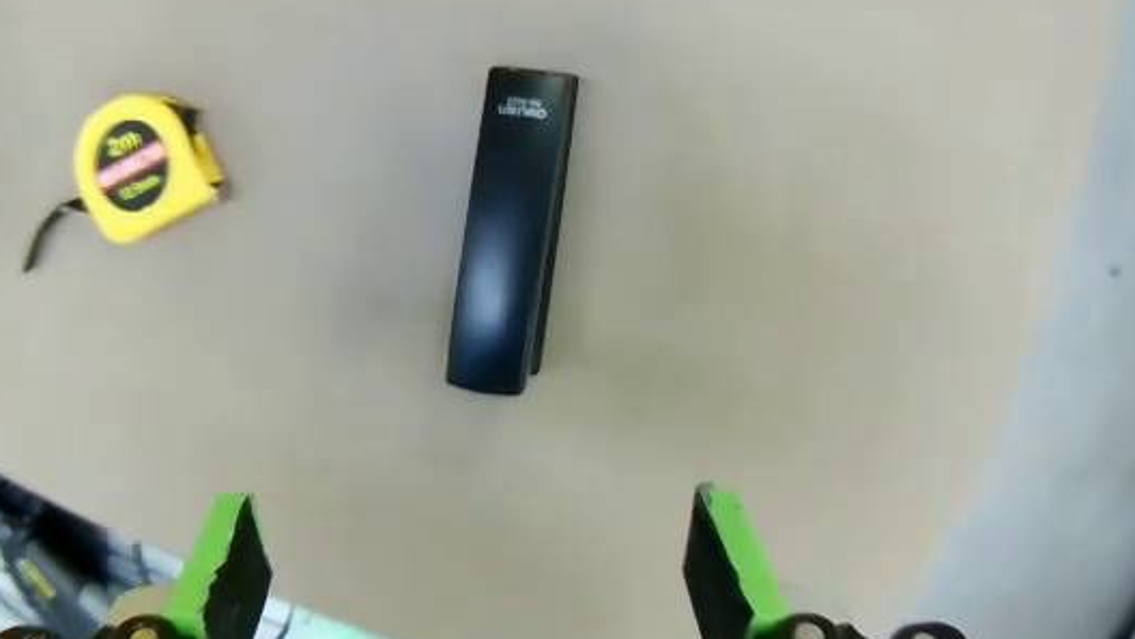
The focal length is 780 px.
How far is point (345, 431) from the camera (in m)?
0.336
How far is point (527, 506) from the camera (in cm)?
32.9
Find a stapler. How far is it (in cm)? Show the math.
Location: (514, 224)
Edges: (489, 392), (534, 70)
Apparent size = sqrt((534 - 489)^2 + (392 - 70)^2) = 325 px
Real size: about 11.0 cm
Depth = focal length * real size / apparent size = 780 * 11.0 / 325 = 26.4 cm
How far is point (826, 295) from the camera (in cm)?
28.9
